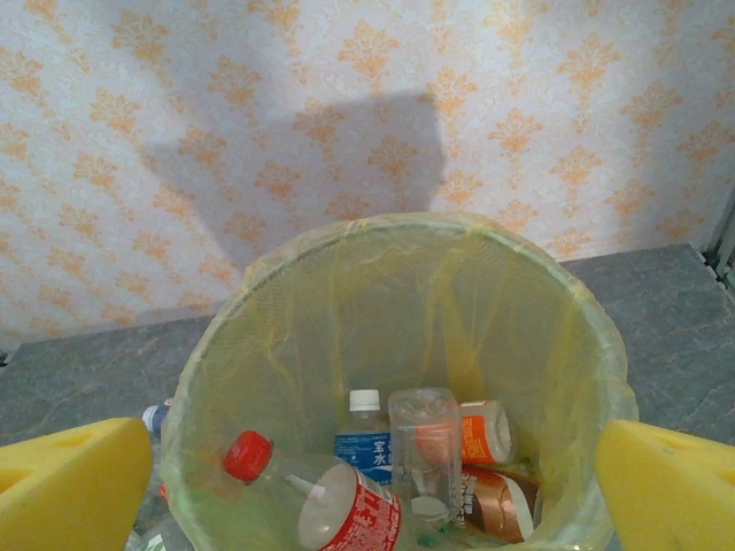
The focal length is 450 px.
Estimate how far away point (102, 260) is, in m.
0.651
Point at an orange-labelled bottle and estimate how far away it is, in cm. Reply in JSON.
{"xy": [485, 431], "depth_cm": 41.1}
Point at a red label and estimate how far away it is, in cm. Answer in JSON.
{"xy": [372, 515], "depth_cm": 31.0}
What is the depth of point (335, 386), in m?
0.443
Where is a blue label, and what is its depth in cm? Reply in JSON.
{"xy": [365, 436], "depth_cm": 42.7}
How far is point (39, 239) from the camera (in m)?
0.622
